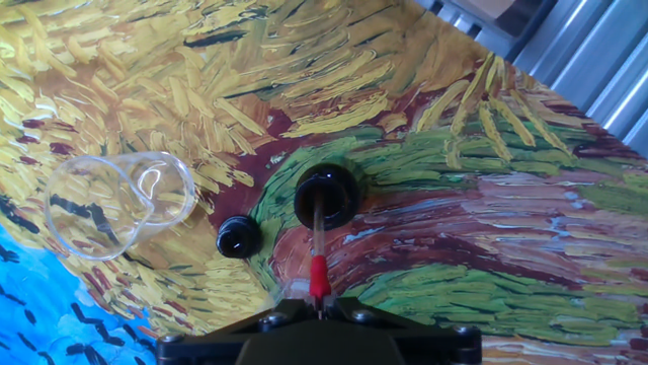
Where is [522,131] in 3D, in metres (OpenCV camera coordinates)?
(0.176, -0.042, 0.414)

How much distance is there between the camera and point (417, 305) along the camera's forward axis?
0.448m

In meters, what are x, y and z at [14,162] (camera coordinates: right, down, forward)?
(-0.336, -0.017, 0.494)

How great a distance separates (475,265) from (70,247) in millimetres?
421

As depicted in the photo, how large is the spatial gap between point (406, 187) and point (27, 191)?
15.87 inches

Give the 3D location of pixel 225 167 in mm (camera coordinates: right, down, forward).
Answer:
(-103, -11, 460)

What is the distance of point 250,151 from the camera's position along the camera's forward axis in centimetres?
45.4

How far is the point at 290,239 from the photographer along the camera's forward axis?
459mm

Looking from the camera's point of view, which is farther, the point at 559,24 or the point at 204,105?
the point at 204,105

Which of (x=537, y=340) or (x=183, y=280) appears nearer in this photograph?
(x=537, y=340)

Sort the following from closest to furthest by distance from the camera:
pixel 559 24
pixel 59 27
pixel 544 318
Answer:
pixel 559 24 → pixel 544 318 → pixel 59 27

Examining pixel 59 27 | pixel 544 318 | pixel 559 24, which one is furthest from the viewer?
pixel 59 27

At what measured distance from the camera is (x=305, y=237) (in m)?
0.456

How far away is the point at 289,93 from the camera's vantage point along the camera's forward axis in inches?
17.37

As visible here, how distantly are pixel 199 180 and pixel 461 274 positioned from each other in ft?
0.897

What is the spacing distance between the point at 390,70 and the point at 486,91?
89 millimetres

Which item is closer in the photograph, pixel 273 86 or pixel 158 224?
pixel 273 86

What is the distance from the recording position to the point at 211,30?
1.459 feet

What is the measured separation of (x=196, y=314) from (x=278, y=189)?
0.163 meters

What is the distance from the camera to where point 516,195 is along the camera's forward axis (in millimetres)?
422

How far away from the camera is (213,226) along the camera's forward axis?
1.541ft

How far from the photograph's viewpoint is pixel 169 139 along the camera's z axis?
0.464m

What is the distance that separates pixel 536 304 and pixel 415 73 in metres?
0.244
